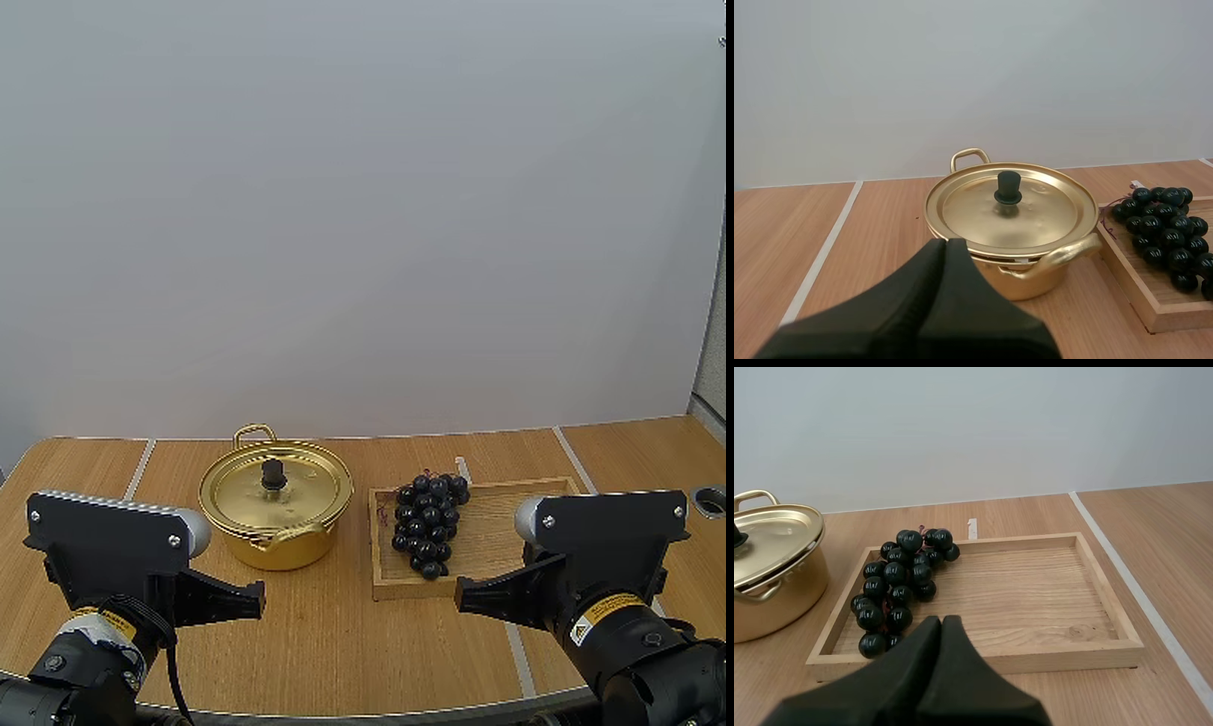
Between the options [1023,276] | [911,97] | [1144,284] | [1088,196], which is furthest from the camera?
[911,97]

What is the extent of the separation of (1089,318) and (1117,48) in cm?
37.4

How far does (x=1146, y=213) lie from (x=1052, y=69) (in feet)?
0.800

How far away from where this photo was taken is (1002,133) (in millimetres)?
478

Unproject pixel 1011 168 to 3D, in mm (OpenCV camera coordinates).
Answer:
(40, -11, 361)

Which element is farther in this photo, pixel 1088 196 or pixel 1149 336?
pixel 1088 196

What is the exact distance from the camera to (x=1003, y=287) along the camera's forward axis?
0.842 ft

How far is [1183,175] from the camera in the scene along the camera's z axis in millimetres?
482

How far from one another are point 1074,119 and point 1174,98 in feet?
0.552

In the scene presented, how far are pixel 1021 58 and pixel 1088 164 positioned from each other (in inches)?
8.84

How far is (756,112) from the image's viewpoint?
42.9cm

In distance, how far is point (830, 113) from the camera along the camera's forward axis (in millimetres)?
439

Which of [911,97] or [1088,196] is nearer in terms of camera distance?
[1088,196]

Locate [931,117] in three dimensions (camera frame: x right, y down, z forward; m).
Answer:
(-0.074, -0.095, 0.455)

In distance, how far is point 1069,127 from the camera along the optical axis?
48.2 centimetres

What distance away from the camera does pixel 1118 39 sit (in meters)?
0.420

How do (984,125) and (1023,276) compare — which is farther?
(984,125)

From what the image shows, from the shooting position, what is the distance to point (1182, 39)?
1.401 ft

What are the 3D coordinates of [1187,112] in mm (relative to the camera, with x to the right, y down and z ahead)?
(353, -110, 487)

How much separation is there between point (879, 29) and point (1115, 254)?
1.313ft

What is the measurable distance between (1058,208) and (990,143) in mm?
224

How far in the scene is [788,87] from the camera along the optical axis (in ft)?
1.360

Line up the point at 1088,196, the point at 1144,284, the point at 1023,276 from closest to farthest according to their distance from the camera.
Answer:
the point at 1023,276 < the point at 1144,284 < the point at 1088,196
